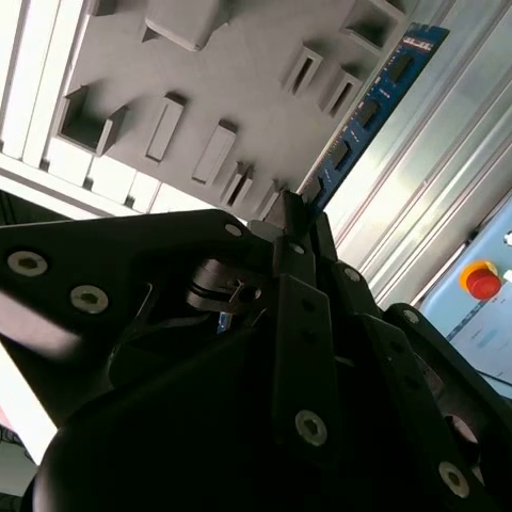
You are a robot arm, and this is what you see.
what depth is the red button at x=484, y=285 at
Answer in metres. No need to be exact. It's roughly 0.39 metres from the lens.
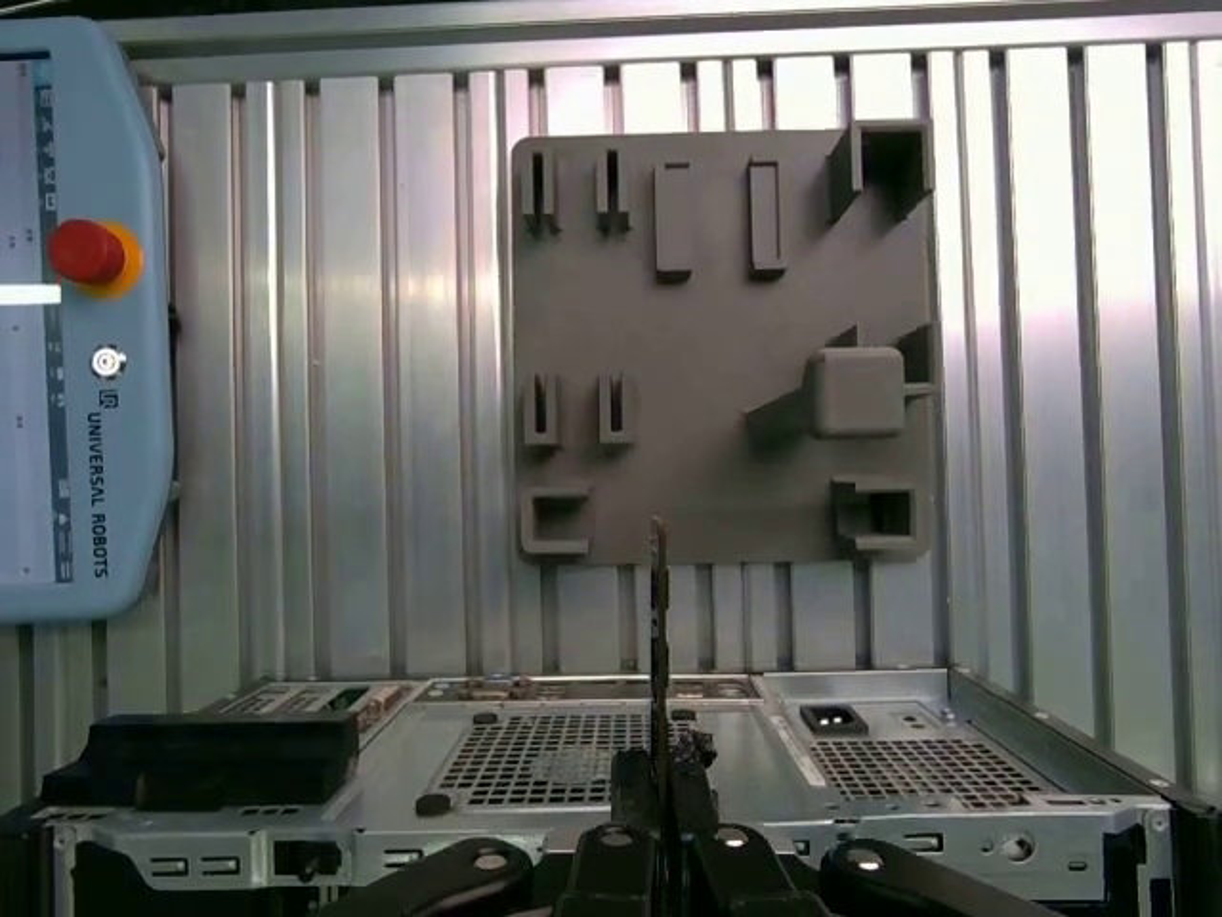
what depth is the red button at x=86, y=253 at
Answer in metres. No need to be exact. It's roughly 0.34 metres from the lens.
